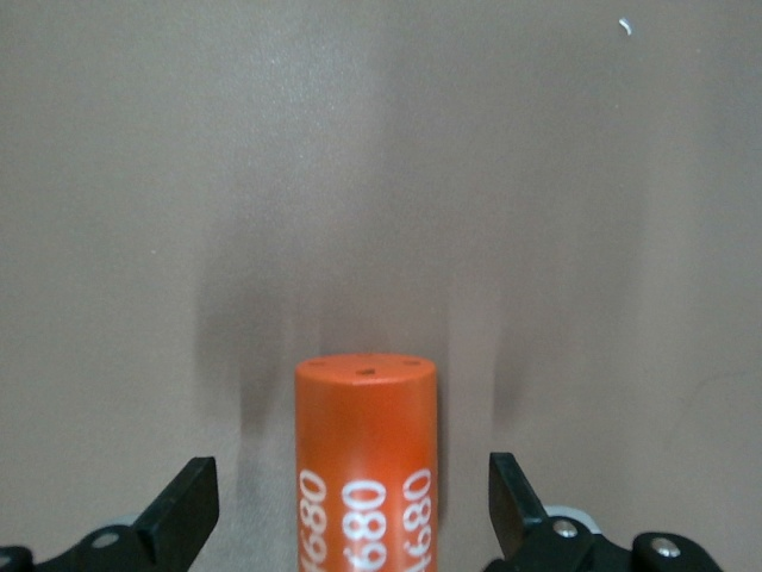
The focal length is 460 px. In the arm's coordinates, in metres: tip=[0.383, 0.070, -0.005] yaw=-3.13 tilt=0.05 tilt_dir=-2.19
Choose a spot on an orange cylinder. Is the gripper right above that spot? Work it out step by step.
Orange cylinder: pixel (367, 465)
Going straight down, the gripper lands at: (355, 465)
Offset right in the image ≈ 0.004 m
Offset up in the image ≈ 0.014 m
Image right, in the arm's axes = (cos(yaw), sin(yaw)) = (cos(-3.13), sin(-3.13)) = (-1.000, -0.012)
Image up, in the arm's axes = (-sin(yaw), cos(yaw)) = (0.012, -1.000)
Move = offset right × image right + offset up × image up = 0.004 × (-1.000, -0.012) + 0.014 × (0.012, -1.000) = (-0.004, -0.014) m
New position = tip + move = (0.383, 0.070) + (-0.004, -0.014) = (0.379, 0.056) m
Distance to move = √((-0.004)² + (-0.014)²) = 0.015 m
Lined up (within 0.02 m)? 0.015 < 0.02, so yes
